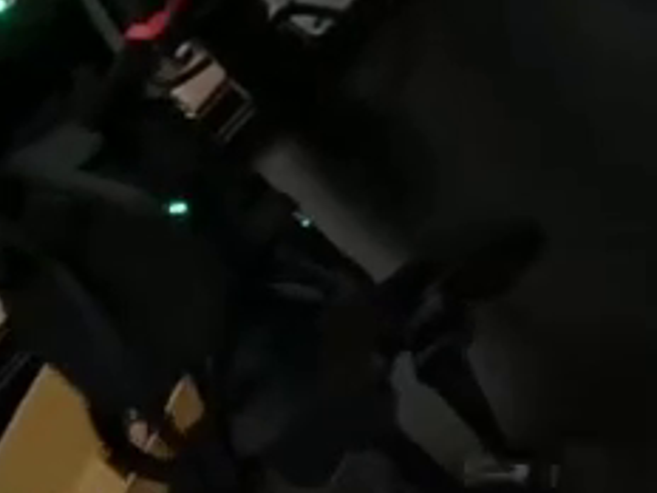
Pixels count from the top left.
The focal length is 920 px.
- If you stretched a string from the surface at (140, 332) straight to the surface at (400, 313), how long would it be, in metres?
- 0.108 metres
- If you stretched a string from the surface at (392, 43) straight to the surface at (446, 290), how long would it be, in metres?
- 0.342 metres
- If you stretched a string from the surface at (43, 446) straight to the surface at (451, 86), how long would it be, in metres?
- 0.330 metres
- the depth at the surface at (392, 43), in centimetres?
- 63.4 centimetres
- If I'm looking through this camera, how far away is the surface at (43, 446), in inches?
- 22.1 inches
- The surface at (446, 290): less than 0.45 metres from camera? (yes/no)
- Yes
